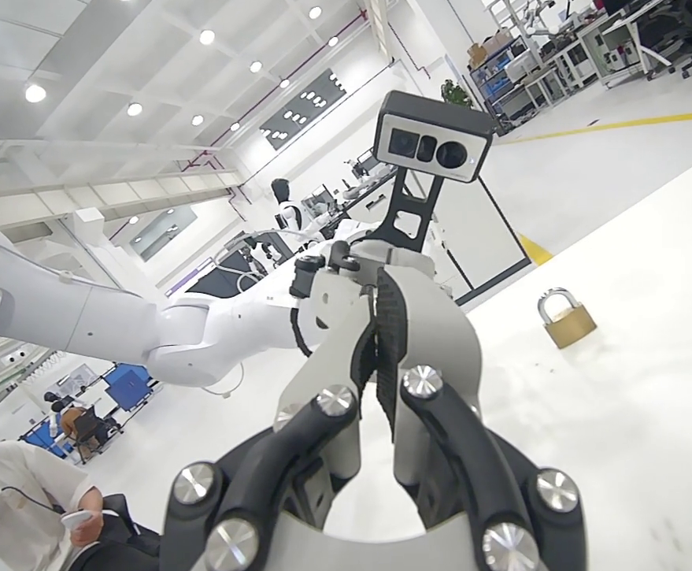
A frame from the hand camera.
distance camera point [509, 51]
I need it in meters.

5.588 m

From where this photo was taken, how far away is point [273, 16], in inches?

210.6 in

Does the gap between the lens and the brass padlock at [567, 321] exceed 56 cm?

nope

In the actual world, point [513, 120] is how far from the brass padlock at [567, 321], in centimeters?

687.0 cm

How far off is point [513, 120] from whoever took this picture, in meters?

6.100 m

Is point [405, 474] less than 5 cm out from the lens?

nope

